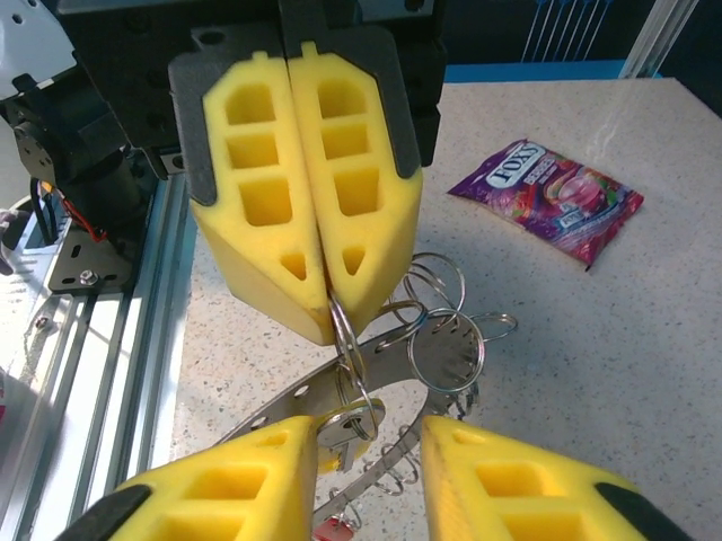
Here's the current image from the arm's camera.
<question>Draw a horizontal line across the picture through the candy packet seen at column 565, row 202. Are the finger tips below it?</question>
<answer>Yes.</answer>
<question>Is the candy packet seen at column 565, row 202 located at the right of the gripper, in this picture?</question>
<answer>Yes.</answer>
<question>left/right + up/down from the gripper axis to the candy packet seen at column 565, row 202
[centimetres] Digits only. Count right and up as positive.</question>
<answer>[20.2, -5.8]</answer>
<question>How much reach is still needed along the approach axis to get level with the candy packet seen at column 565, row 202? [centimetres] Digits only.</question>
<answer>36.4</answer>
